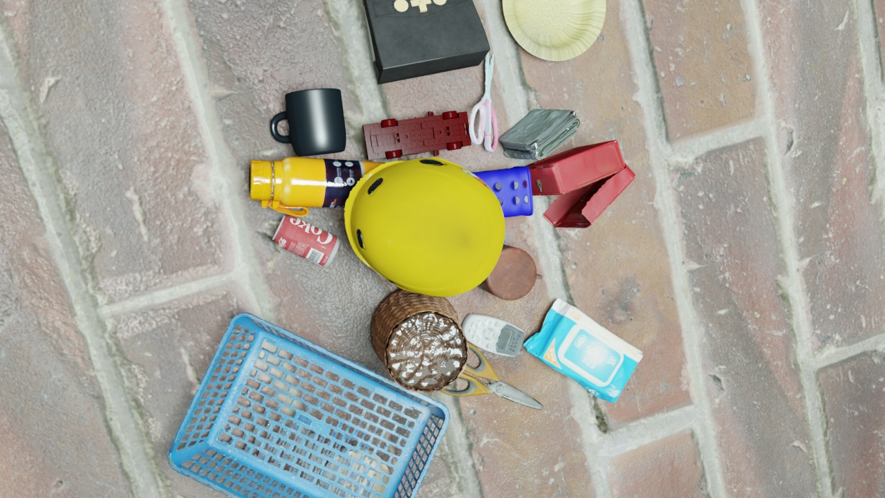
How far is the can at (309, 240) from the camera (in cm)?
100.9
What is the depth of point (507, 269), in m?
1.024
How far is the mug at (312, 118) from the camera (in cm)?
98.3
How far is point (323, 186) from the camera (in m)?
0.948
